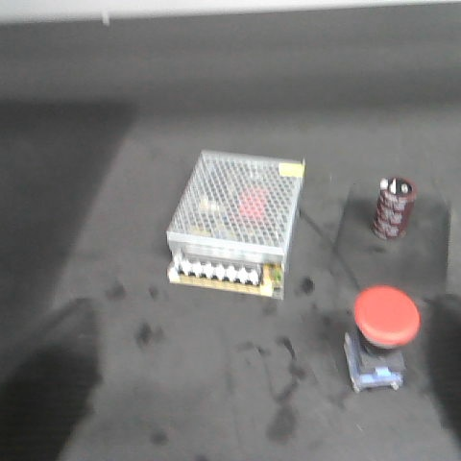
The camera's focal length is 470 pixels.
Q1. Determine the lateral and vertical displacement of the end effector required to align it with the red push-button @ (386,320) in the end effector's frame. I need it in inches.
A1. Right 2.9 inches and down 3.7 inches

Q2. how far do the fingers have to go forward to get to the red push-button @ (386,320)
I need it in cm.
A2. Roughly 13.7 centimetres

